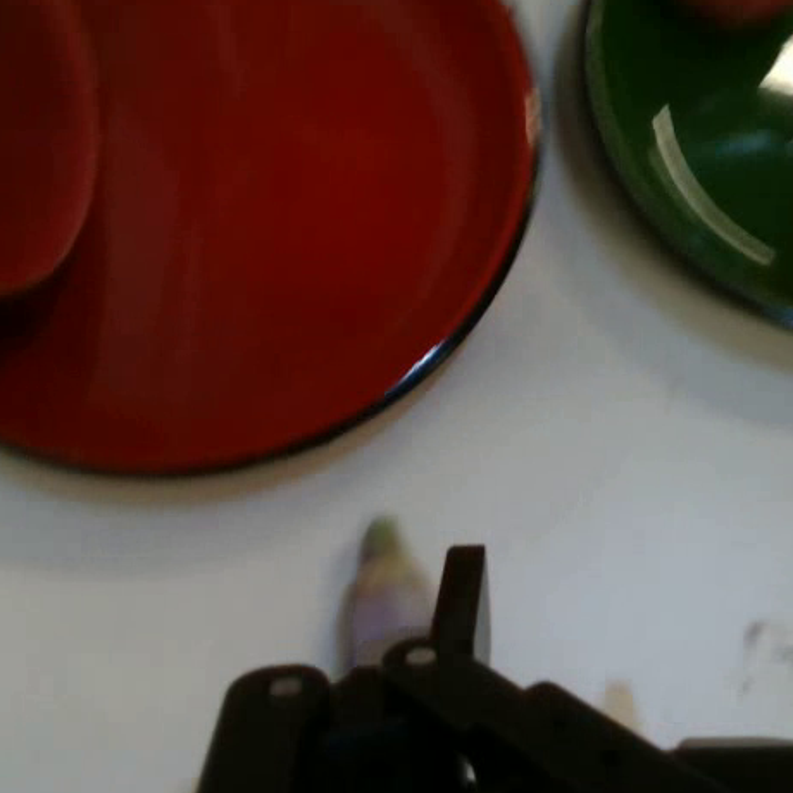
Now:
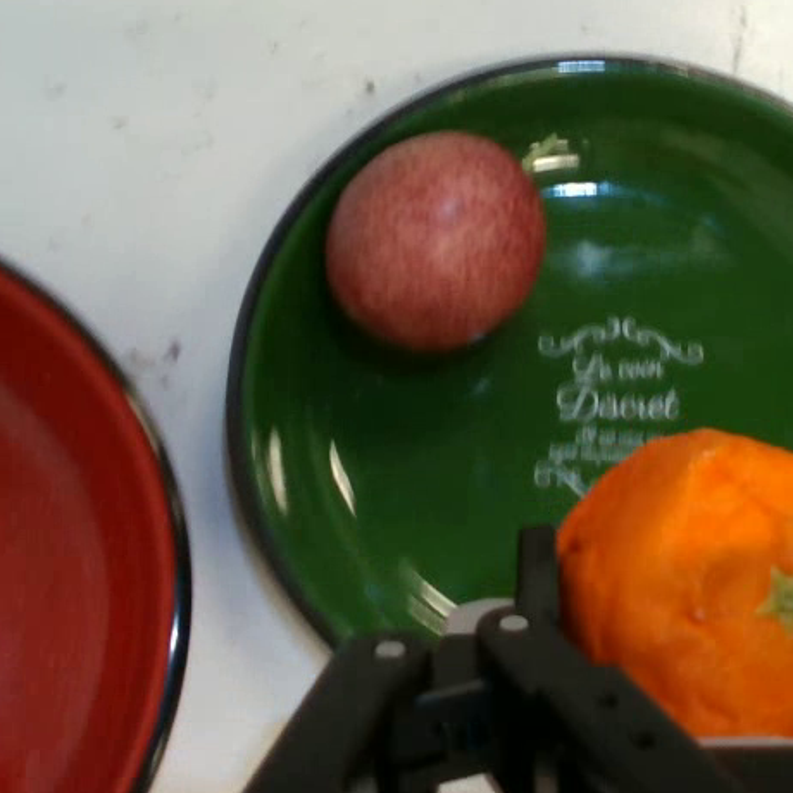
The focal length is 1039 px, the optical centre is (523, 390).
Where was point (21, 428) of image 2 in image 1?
[410, 49]
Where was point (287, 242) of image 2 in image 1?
out of view
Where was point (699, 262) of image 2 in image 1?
out of view
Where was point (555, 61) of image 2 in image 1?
out of view
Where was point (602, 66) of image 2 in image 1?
out of view
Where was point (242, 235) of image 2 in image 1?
out of view
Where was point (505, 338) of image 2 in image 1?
[770, 39]
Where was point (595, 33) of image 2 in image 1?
out of view
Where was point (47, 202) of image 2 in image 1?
out of view
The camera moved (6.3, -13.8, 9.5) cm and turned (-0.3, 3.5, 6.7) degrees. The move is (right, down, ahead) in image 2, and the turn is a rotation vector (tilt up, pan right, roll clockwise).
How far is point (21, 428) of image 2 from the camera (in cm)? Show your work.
Match in image 1: (410, 49)
Lens distortion: small
Without the rotation = (410, 49) rotated by (0.3, -3.5, -6.7) degrees = (305, 59)
Parallax in y = 59 - 428 = -369 px
Pixels from centre = 59 - 390 = -331 px
Depth = (focal length * move down - pixels from centre * move ahead) / parallax = (1039 * (-13.8) - (-331) * 9.5) / (-369) = (-14338.2 - (-3144.5)) / (-369) = -11193.7 / (-369) = 30.3 cm
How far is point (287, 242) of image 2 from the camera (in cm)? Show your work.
Match in image 1: out of view, so can't triangulate
Estimated depth: about 30.8 cm
